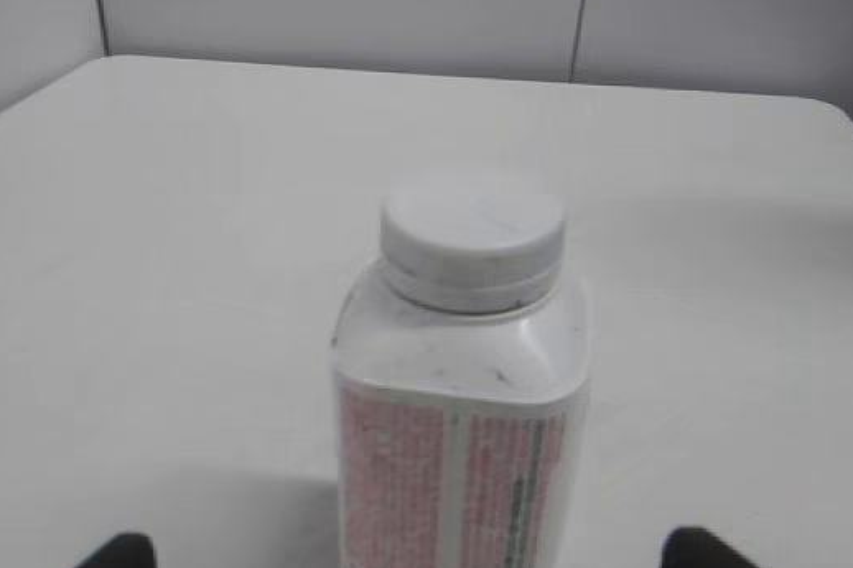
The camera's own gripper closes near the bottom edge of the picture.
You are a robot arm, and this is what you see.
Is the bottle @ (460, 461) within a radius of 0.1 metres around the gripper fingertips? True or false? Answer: true
